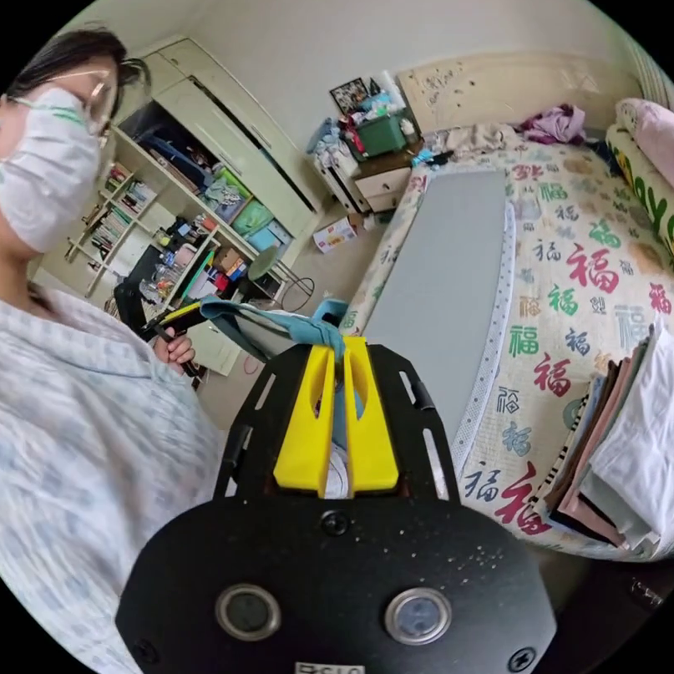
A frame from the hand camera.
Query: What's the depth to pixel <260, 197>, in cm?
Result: Its depth is about 231.7 centimeters.
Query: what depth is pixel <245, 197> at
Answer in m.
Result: Roughly 2.224 meters.
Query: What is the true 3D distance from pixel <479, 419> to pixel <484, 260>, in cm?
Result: Best guess: 63.8 centimeters.
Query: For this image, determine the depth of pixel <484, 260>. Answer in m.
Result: 0.838 meters, roughly.
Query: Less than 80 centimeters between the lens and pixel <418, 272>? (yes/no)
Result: no
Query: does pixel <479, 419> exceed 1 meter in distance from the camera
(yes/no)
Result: no
